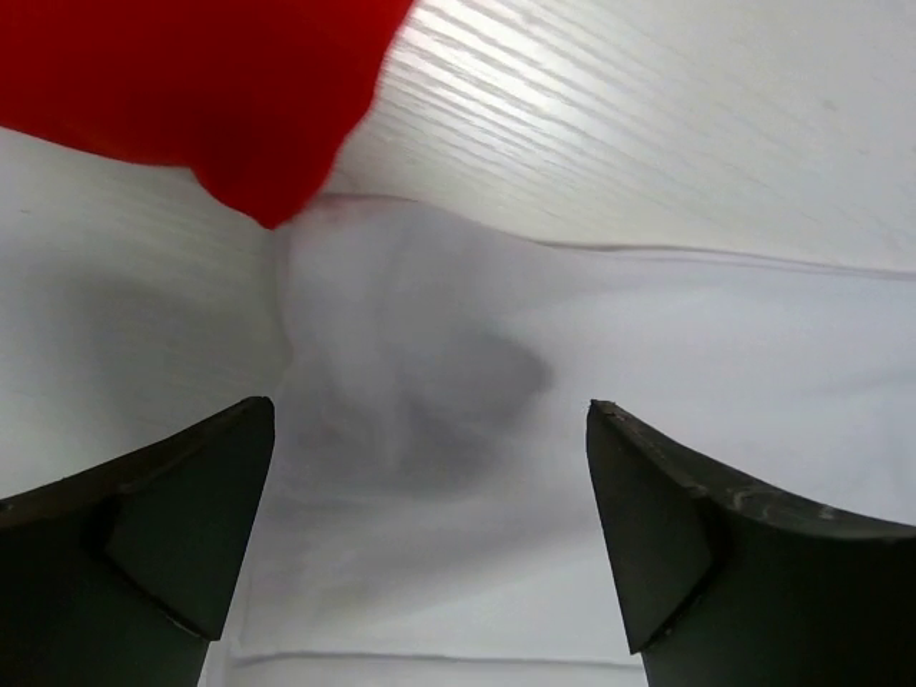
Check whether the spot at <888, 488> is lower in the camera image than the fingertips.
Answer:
yes
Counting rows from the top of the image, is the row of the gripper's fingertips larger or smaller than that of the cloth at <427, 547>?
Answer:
smaller
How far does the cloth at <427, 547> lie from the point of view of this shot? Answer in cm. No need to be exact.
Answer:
20
